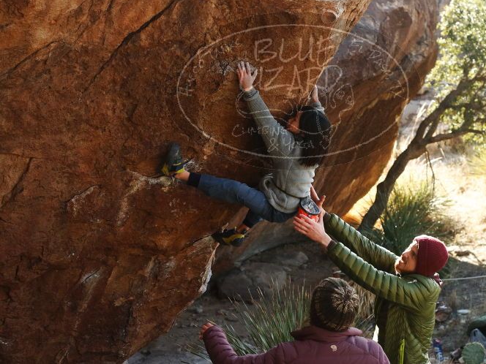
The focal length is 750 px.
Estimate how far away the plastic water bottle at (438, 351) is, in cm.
752.7
